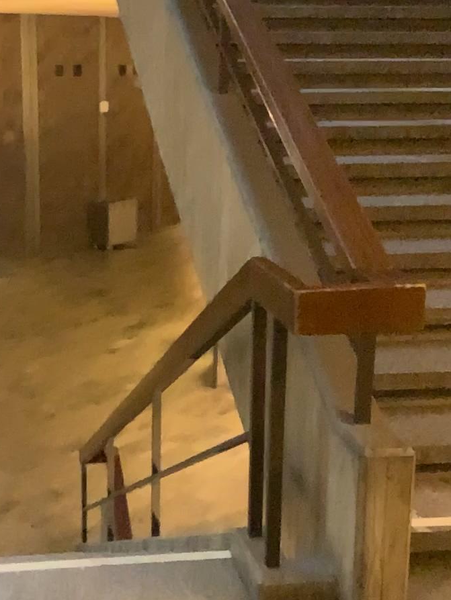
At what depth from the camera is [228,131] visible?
168 inches

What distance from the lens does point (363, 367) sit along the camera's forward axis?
322 centimetres

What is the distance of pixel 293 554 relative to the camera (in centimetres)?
321

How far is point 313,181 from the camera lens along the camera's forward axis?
333 cm

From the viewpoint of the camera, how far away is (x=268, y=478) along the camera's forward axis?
10.6 ft

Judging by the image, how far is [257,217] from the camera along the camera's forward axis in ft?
13.1

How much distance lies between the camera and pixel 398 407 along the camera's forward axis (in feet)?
12.5

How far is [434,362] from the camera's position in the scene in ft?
12.8

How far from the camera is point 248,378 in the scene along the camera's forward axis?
12.5 feet
